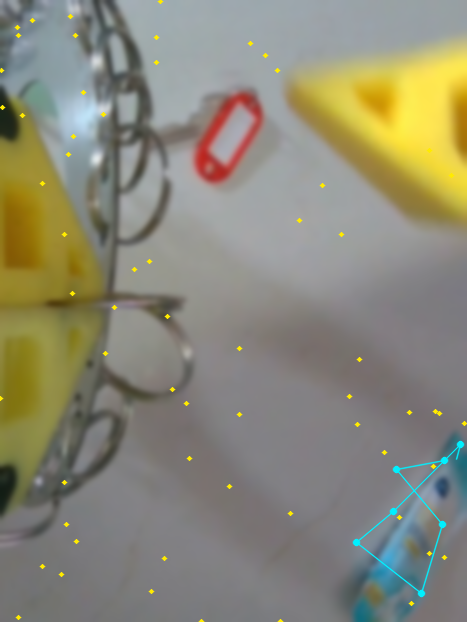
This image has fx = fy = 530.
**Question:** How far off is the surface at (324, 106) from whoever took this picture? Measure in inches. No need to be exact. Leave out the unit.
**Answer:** 3

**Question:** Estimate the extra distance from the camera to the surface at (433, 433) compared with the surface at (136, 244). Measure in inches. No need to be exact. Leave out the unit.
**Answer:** 8

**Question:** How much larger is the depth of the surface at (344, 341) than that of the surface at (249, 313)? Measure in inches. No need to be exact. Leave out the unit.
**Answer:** 2

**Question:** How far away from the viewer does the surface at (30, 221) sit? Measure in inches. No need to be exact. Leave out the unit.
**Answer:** 3

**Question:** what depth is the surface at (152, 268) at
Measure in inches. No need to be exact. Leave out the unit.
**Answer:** 10

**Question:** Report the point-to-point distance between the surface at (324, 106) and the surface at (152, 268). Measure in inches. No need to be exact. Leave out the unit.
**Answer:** 8

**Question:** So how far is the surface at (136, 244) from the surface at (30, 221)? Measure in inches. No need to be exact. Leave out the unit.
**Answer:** 7

